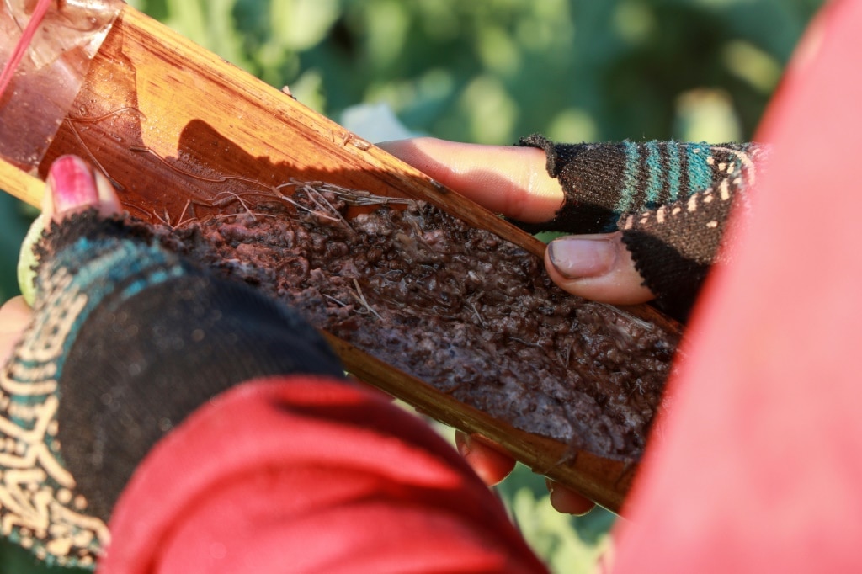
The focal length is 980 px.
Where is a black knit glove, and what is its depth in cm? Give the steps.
Pixel: (652, 204)
Edge pixels: (519, 143), (725, 224)
Size in pixels = √((725 - 519)² + (224 - 143)²) = 221 px
Actual size ≈ 6.3 cm
Depth = focal length · actual size / size in pixels = 980 · 6.3 / 221 = 27.9 cm
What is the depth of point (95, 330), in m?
0.18
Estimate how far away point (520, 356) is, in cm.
25.6
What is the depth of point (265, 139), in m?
0.26
